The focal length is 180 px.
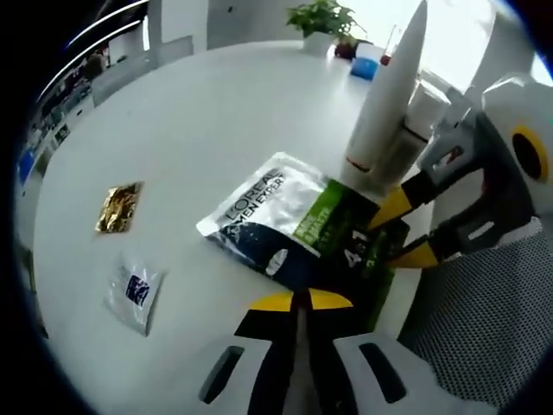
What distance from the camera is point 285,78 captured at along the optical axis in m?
0.338

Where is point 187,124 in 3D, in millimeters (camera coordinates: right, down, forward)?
(-157, -127, 211)

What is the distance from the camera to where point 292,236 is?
14.0cm

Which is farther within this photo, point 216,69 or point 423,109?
point 216,69

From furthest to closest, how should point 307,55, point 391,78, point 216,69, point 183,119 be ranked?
point 307,55, point 216,69, point 183,119, point 391,78

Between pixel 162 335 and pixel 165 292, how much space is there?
36 mm

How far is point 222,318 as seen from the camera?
0.105 metres

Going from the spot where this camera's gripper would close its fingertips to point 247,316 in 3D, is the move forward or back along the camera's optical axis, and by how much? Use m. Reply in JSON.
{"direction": "back", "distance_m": 0.051}

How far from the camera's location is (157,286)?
0.106 m

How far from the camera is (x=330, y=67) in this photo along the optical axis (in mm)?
465

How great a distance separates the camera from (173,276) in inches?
4.47

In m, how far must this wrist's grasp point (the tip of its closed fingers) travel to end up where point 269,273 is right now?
0.017

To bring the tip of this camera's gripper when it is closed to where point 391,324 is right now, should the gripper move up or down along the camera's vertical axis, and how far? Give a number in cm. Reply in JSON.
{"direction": "down", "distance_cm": 4.1}

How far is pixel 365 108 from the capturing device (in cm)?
11.6

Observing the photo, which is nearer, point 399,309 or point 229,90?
point 399,309

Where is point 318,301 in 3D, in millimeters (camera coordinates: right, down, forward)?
(12, 47, 89)

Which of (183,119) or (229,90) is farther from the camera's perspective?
(229,90)

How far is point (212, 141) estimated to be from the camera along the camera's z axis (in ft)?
0.637

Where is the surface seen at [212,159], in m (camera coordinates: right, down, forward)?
(-0.090, -0.057, 0.179)

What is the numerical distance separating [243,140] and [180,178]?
3.37 inches

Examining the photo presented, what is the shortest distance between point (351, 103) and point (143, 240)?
38.7 cm

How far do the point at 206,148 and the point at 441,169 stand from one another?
0.230m

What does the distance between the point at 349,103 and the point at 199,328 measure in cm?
39.4

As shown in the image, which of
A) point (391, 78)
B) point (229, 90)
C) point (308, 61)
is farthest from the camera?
point (308, 61)

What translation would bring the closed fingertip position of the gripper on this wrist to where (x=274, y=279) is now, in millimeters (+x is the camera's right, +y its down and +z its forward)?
(-12, -3, -1)

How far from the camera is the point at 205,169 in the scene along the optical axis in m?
0.170

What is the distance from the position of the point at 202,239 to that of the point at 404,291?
177mm
